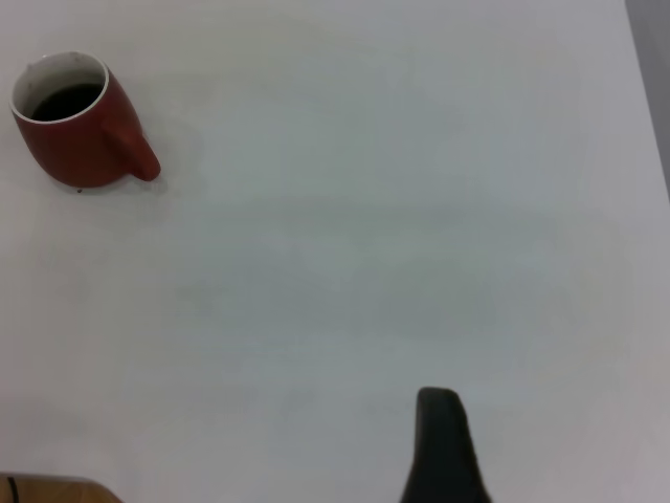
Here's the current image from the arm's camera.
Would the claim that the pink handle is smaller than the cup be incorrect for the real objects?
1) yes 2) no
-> 2
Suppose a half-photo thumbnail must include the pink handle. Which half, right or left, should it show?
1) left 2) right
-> 1
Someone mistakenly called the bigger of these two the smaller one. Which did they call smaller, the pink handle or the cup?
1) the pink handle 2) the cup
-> 2
